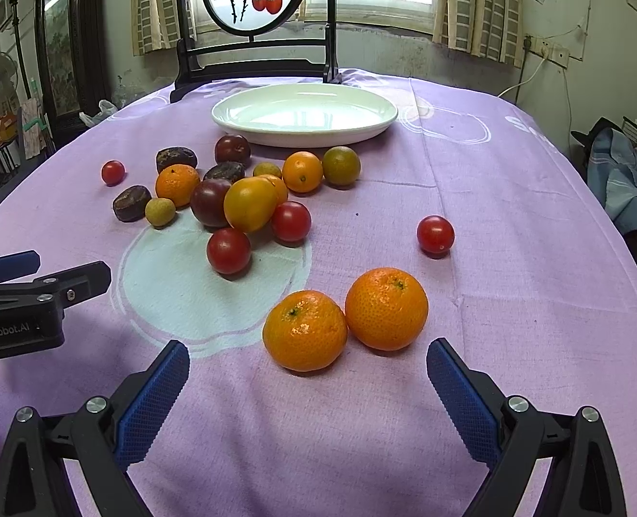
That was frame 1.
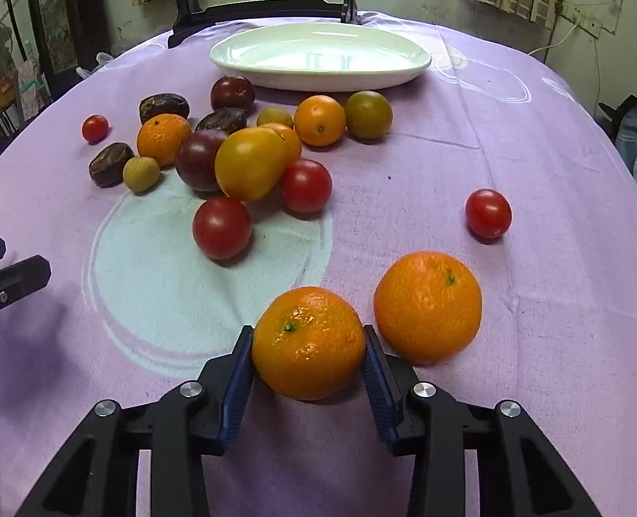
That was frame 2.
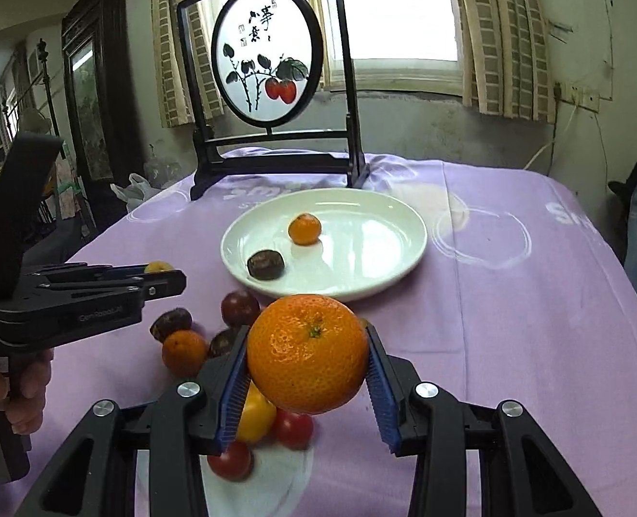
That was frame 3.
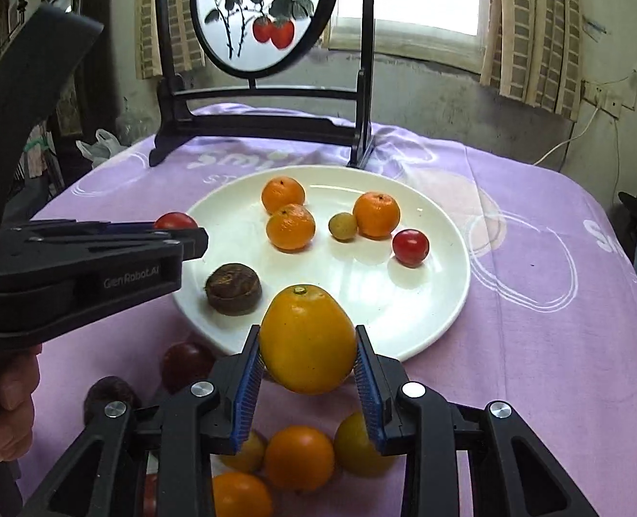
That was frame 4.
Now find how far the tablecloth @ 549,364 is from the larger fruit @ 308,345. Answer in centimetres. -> They're about 21.3cm apart.
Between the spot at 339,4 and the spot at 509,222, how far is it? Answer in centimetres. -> About 93.2cm.
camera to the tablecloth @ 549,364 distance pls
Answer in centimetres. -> Estimated at 17.4cm.
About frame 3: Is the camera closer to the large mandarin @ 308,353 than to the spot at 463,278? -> yes
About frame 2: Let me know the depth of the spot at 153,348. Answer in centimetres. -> About 12.1cm.
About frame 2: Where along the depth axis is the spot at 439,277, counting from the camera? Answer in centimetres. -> That's 10.5cm.
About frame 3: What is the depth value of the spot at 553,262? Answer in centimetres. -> About 29.5cm.
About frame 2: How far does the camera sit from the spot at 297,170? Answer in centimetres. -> Depth: 15.3cm.
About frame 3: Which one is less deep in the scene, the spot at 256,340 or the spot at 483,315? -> The spot at 256,340 is closer to the camera.
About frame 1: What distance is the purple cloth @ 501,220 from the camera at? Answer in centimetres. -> 24.1cm.
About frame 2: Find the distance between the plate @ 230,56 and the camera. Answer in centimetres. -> Looks like 29.4cm.
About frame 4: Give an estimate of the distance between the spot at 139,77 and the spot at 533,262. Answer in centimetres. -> It's about 133.4cm.
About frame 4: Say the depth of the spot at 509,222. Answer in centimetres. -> It's about 30.0cm away.
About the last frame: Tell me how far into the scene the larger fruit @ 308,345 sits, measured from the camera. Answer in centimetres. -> Roughly 9.5cm from the viewpoint.
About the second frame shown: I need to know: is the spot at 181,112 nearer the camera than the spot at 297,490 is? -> no
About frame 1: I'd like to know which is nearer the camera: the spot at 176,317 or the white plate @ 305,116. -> The spot at 176,317 is closer to the camera.
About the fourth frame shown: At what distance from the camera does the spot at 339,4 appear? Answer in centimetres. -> 73.0cm, roughly.
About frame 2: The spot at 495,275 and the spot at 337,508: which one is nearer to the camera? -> The nearer one is the spot at 337,508.
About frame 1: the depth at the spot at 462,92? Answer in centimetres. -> Roughly 52.8cm from the viewpoint.
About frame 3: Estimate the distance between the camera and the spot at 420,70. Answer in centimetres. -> The spot at 420,70 sits about 88.6cm away.
